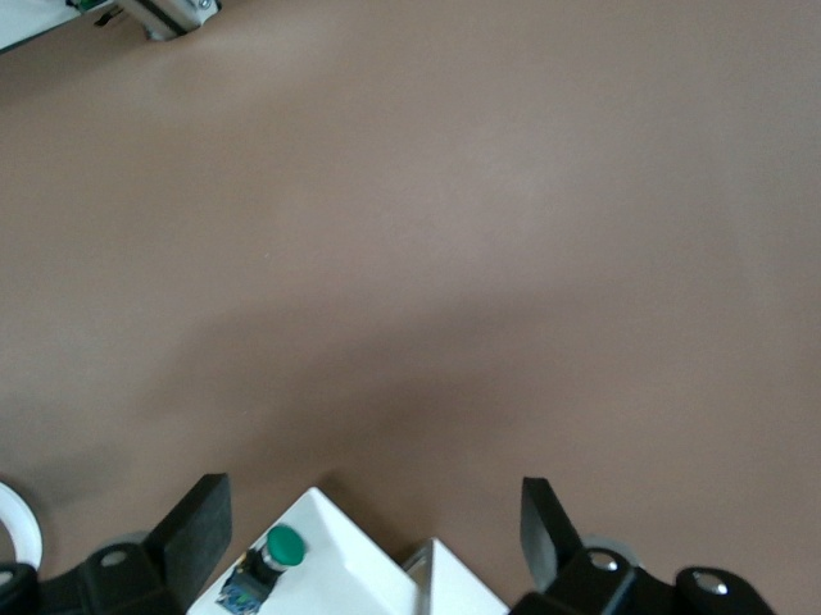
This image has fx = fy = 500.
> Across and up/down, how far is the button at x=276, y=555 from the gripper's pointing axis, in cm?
Left 10.2 cm and down 17.5 cm
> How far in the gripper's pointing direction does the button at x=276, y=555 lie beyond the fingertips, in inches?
9.1 in
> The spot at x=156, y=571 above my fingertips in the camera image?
No
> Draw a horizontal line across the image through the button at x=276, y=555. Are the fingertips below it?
No
